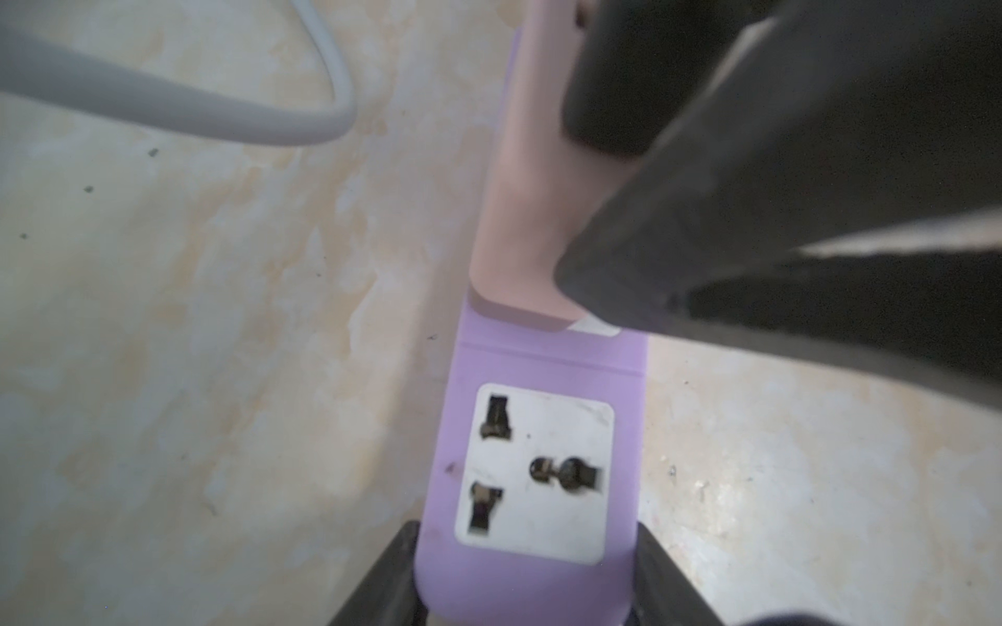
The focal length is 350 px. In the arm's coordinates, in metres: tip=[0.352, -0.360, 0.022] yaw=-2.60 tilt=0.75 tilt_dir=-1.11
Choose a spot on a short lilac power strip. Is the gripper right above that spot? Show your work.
Short lilac power strip: at (485, 581)
Where the gripper would land: (507, 518)
Offset right in the picture ≈ -0.007 m
Offset up in the picture ≈ -0.005 m
Picture right, in the arm's axes = (cos(yaw), sin(yaw)) = (cos(-2.60), sin(-2.60)) = (-0.857, -0.516)
Picture up, in the arm's axes = (-sin(yaw), cos(yaw)) = (0.516, -0.857)
Move = offset right × picture right + offset up × picture up = -0.007 × (-0.857, -0.516) + (-0.005) × (0.516, -0.857) = (0.003, 0.008) m
Goal = tip + move = (0.352, -0.360) + (0.003, 0.008) = (0.355, -0.352) m
Length of the move = √(0.003² + 0.008²) = 0.009 m
Lined up (within 0.02 m)? 0.009 < 0.02, so yes
